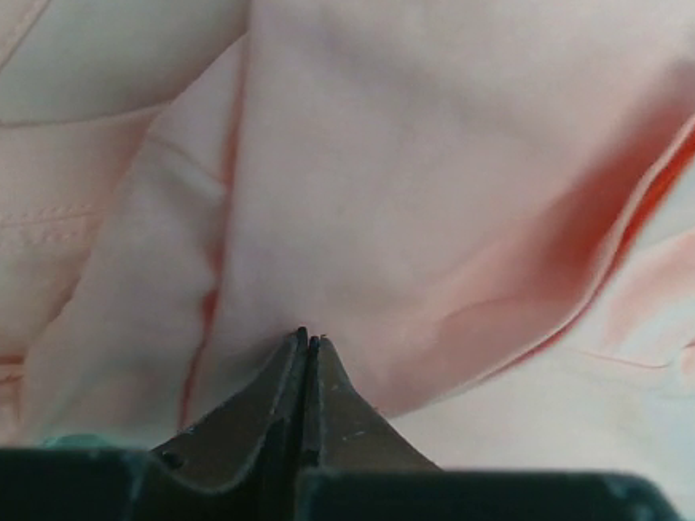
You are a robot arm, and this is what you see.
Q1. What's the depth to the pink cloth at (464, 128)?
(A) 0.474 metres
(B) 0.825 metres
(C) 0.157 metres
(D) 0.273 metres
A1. C

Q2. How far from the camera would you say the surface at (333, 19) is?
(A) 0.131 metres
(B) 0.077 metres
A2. A

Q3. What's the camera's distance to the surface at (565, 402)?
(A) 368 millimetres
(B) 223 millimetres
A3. B

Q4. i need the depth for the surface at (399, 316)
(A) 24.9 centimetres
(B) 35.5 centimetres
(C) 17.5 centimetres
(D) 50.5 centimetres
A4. C

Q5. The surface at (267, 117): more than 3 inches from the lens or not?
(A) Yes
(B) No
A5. A

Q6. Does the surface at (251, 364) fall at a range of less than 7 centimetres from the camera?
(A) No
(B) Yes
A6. A

